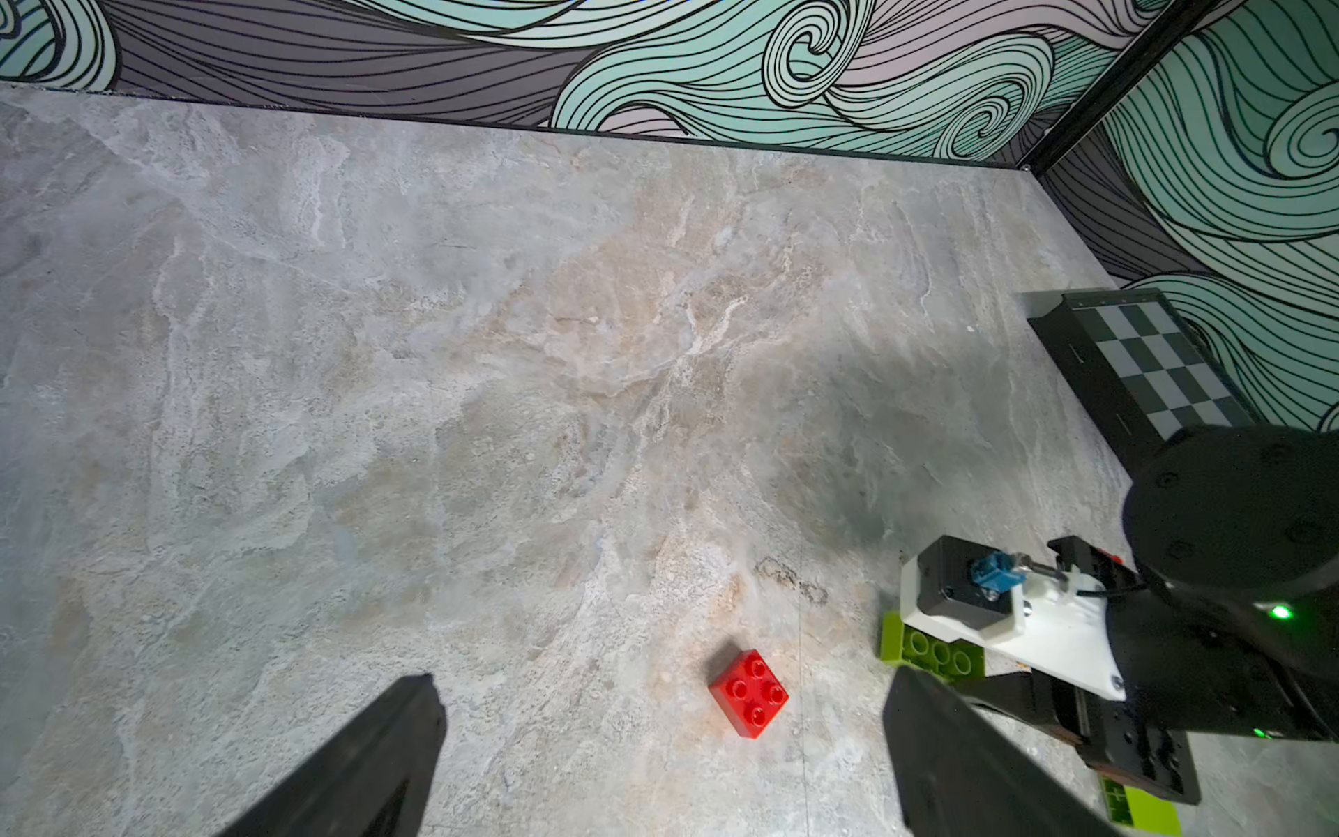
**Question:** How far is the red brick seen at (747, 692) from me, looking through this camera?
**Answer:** 26.9 cm

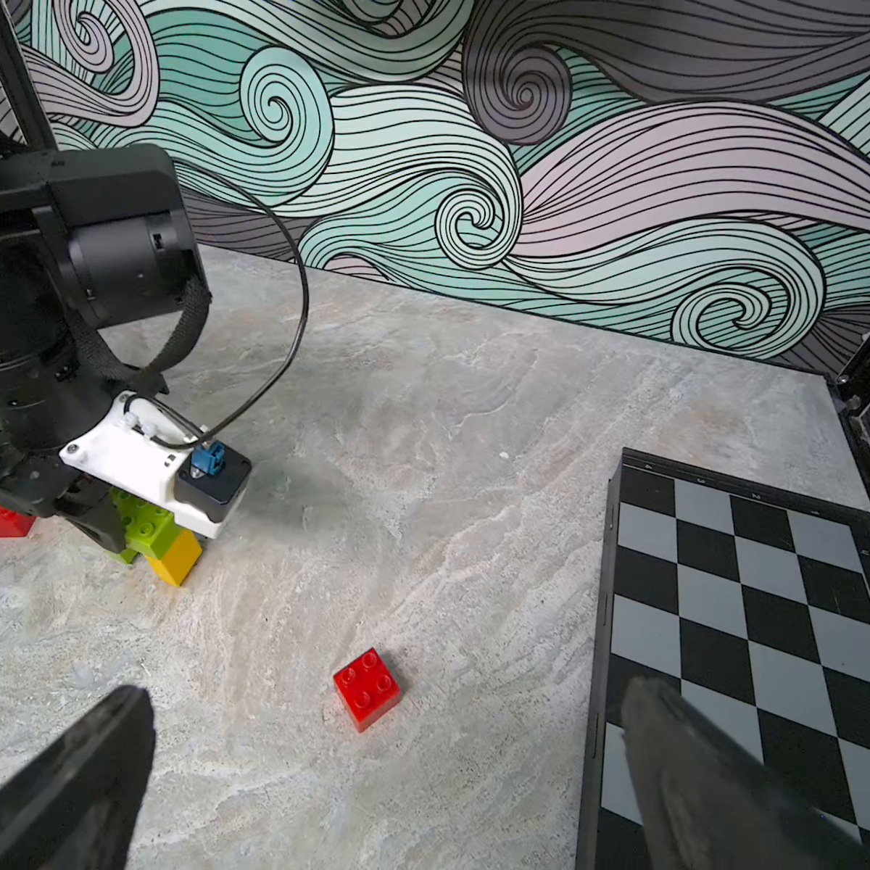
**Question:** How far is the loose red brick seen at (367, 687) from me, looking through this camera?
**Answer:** 30.4 cm

